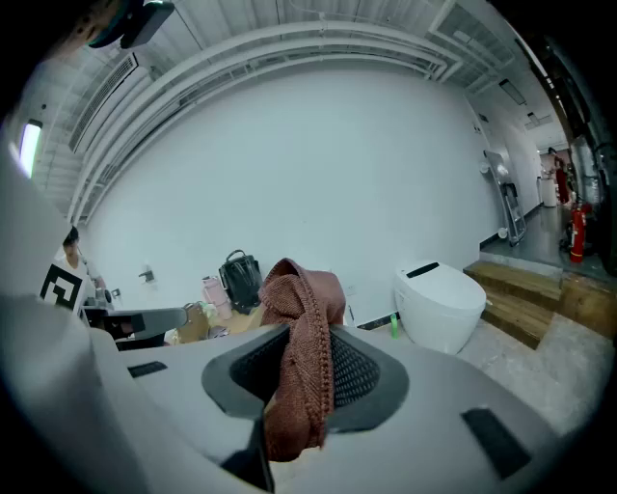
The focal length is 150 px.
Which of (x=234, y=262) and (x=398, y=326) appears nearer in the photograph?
(x=234, y=262)

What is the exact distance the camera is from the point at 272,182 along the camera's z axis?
989mm

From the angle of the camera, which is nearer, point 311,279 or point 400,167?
point 311,279

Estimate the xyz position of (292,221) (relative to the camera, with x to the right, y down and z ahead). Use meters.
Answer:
(-0.114, -0.205, 1.025)

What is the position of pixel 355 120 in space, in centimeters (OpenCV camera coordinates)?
(38.7, -107.8, 93.8)

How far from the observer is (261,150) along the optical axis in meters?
0.956

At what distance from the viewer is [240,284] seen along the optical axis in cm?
82.4

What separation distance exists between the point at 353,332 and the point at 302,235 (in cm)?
96.9

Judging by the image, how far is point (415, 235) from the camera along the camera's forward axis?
1.046 metres

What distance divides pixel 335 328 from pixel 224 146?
1.413 meters

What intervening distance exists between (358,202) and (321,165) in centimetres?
38.4

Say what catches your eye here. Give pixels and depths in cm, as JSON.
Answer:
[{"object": "white rounded toilet", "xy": [439, 307], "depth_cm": 57.2}]

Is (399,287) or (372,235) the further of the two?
(372,235)

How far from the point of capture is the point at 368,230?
1.039 metres

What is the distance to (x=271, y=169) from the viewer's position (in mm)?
977

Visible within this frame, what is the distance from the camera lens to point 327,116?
36.68 inches

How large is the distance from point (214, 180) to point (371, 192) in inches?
48.01

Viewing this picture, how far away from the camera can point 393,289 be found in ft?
3.599
